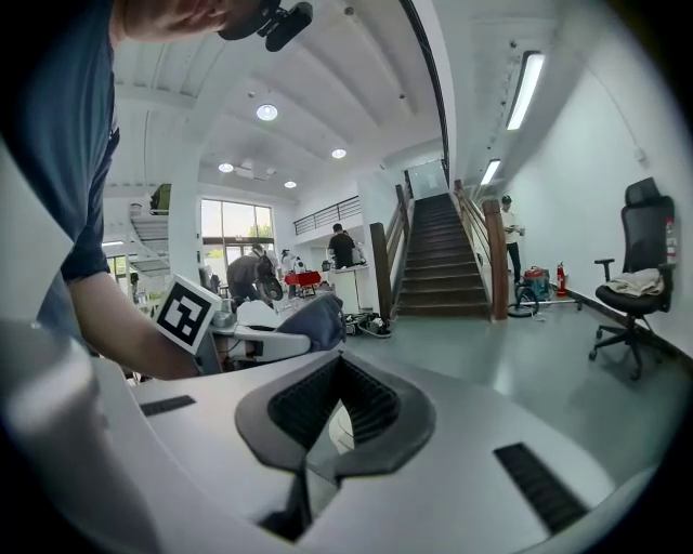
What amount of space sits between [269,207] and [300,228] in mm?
1987

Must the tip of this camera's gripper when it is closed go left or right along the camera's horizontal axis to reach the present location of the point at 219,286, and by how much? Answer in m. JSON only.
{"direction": "left", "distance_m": 4.665}

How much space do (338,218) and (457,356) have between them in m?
6.89

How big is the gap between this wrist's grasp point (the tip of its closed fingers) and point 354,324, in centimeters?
172.9

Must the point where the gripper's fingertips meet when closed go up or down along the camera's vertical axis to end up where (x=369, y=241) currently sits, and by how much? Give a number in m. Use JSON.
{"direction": "up", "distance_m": 0.450}

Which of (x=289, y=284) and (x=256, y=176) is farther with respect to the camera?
(x=256, y=176)

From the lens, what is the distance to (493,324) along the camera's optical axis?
51.93 inches

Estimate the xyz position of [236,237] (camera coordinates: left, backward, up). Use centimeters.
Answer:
(478.8, -636.5, 151.6)

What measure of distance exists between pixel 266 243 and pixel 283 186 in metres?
2.91

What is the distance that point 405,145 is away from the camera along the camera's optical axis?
4.93m

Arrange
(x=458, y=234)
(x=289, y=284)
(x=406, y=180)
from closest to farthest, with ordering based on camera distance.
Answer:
1. (x=458, y=234)
2. (x=289, y=284)
3. (x=406, y=180)

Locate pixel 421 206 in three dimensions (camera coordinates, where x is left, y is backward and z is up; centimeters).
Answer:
(-233.1, -452.4, 200.7)

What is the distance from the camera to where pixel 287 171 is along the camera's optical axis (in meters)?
6.22

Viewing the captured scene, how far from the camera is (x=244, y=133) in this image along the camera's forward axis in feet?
12.39

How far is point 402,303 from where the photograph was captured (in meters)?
2.21

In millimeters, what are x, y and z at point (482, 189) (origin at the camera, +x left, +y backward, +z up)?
(-3693, -3362, 2212)

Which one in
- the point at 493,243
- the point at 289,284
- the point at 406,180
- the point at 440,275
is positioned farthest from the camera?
the point at 406,180

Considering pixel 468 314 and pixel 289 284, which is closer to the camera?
pixel 468 314

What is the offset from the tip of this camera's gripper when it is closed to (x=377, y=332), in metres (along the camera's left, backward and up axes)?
(-0.345, -1.537, -0.589)

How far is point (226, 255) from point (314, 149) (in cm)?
560.1

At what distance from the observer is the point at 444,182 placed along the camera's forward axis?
550.6 cm

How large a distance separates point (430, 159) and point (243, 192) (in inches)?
315.67

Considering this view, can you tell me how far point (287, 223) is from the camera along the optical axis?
8.31 m

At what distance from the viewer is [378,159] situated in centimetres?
560.5

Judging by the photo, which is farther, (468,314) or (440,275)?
(440,275)

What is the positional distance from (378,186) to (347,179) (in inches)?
182.29

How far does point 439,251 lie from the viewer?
2.67 meters
